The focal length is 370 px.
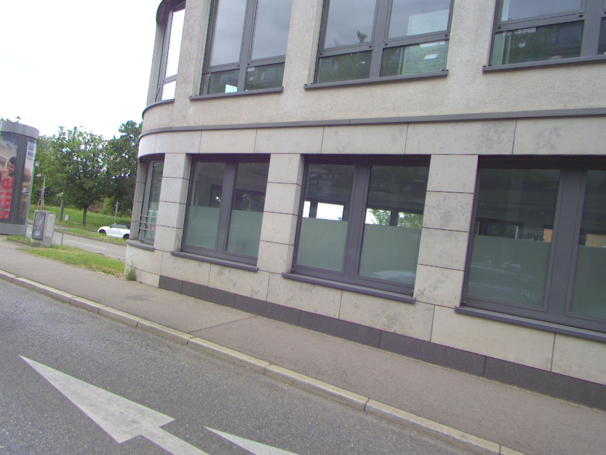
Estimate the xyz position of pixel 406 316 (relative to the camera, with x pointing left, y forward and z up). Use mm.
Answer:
(-1462, 5360, -1217)

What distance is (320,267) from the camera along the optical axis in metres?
6.29

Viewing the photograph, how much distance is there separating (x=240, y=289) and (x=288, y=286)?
975 millimetres

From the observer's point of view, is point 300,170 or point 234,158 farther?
point 234,158

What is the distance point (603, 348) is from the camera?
4.39 metres

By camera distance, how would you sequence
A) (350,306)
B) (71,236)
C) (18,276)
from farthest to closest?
1. (71,236)
2. (18,276)
3. (350,306)

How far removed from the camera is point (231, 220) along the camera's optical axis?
23.7 feet

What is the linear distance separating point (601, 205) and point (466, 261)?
171 inches

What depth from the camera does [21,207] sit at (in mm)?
16092

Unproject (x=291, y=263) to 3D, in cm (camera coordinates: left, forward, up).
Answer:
(21, 643, -60)

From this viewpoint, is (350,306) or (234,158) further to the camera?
(234,158)

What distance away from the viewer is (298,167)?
20.8 ft

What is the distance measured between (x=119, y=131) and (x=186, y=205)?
133 feet

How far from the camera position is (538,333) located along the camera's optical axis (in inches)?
184

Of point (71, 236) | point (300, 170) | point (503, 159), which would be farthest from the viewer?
point (71, 236)

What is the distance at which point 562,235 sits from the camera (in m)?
4.82

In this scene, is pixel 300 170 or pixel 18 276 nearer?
pixel 300 170

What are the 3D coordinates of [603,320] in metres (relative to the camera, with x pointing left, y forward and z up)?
(-3.49, 4.55, -1.04)

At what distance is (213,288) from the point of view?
700cm

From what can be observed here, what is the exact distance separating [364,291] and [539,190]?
15.1ft

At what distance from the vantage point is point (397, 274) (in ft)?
18.8

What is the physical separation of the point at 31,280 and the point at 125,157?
4383cm

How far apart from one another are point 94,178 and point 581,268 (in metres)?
47.1
